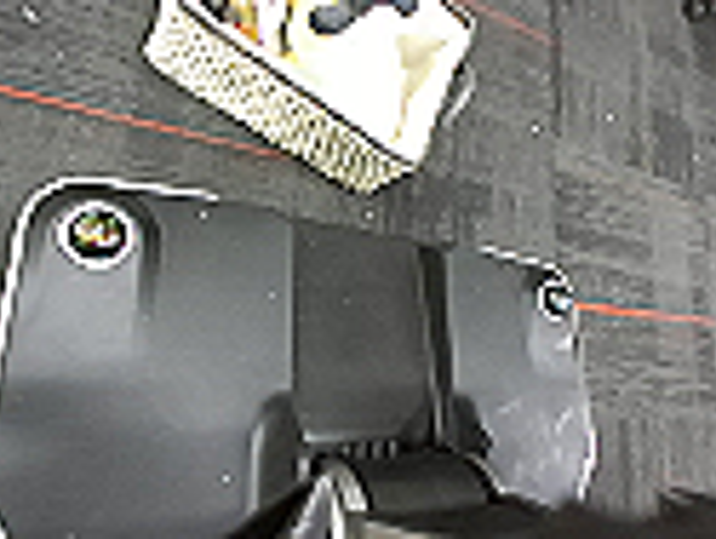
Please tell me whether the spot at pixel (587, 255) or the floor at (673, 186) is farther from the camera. floor at (673, 186)
